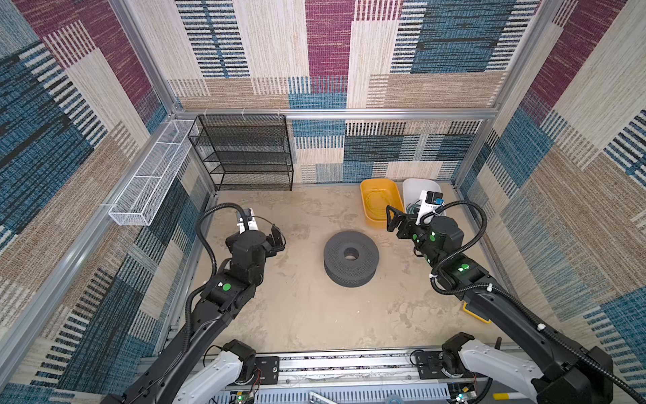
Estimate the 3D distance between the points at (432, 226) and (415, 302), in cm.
43.2
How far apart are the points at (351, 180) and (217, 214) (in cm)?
64.3
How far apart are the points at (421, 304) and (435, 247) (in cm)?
38.7
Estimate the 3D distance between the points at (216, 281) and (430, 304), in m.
0.698
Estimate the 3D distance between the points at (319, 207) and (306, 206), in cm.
5.9
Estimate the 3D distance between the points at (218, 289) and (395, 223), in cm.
44.5
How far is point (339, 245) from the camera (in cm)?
94.1
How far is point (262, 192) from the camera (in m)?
1.211
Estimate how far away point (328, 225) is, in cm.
109.1
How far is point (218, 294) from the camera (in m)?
0.505
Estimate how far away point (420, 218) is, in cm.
64.9
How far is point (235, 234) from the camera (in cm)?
68.6
